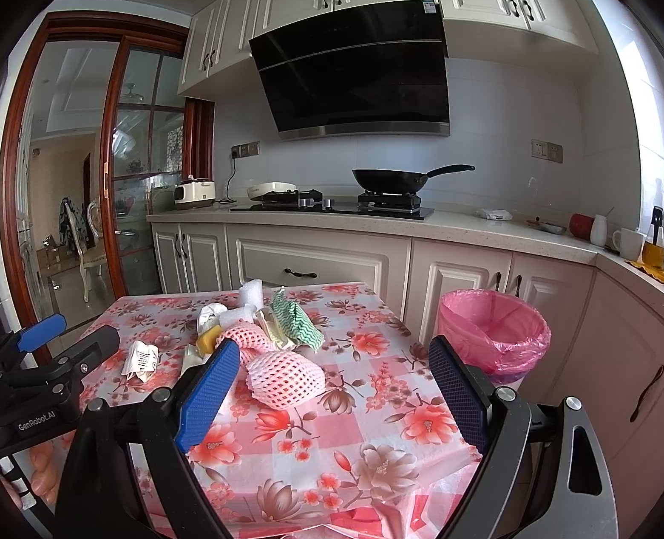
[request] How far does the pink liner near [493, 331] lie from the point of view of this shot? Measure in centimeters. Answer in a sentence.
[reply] Relative to the camera, the pink liner near [493, 331] sits at a depth of 53.2 centimetres.
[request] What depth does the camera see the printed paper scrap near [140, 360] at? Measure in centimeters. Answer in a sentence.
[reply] The camera is separated from the printed paper scrap near [140, 360] by 33.2 centimetres.
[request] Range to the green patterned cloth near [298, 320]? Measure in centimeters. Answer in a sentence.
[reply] Measured from the camera, the green patterned cloth near [298, 320] is 43.3 centimetres away.
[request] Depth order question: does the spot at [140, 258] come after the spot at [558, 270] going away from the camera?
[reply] yep
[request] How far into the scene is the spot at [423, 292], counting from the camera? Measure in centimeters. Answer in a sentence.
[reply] The z-distance from the camera to the spot at [423, 292] is 73.7 centimetres.
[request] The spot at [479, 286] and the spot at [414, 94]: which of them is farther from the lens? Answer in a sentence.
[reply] Of the spot at [479, 286] and the spot at [414, 94], the more distant from the viewpoint is the spot at [414, 94].
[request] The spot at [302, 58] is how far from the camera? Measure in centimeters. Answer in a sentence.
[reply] Measured from the camera, the spot at [302, 58] is 91.5 centimetres away.
